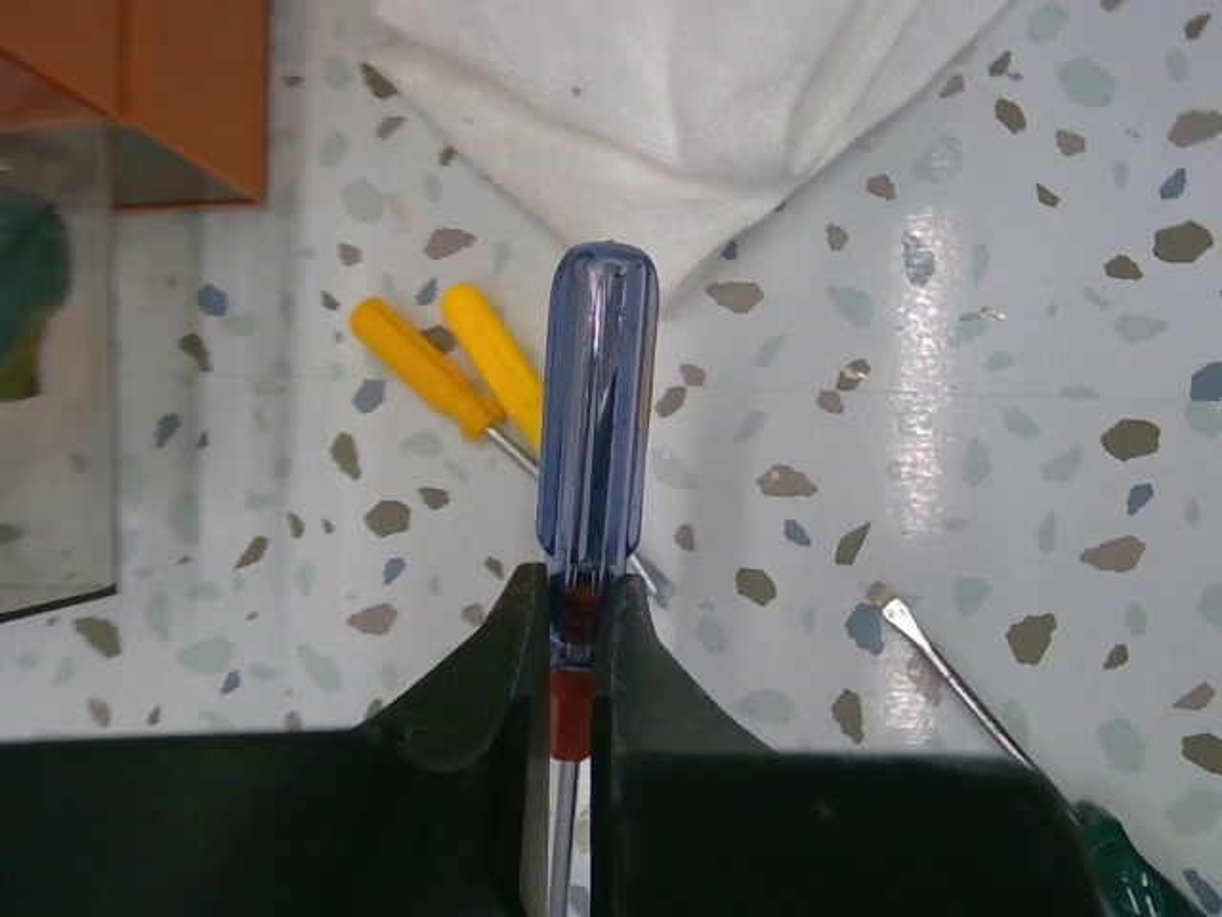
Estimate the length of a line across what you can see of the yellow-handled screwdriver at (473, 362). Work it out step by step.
Real size ≈ 4.0 cm
Opposite edges: (432, 407), (505, 329)
Apparent size = √((505 − 432)² + (407 − 329)²) = 107 px
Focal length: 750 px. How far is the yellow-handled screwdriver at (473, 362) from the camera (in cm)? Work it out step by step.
Distance from the camera = focal length × real size ÷ apparent size = 750 × 4.0 ÷ 107 = 28.0 cm
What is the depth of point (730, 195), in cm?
26.1
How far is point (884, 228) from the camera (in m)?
0.271
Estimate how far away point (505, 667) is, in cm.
9.4
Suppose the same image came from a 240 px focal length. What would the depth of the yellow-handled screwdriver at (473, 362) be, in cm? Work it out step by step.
Distance from the camera = focal length × real size ÷ apparent size = 240 × 4.0 ÷ 107 = 9.0 cm
